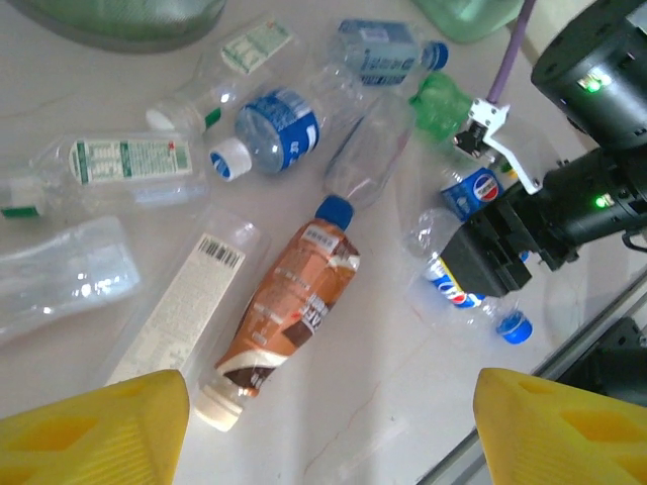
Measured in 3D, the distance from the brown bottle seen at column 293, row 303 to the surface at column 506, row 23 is 62.1 cm.
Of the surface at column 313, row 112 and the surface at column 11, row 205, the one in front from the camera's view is the surface at column 11, row 205.
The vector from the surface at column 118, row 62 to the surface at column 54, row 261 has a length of 21.2 cm.
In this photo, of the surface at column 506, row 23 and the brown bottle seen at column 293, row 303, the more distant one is the surface at column 506, row 23.
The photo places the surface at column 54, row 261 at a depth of 23.3 cm.
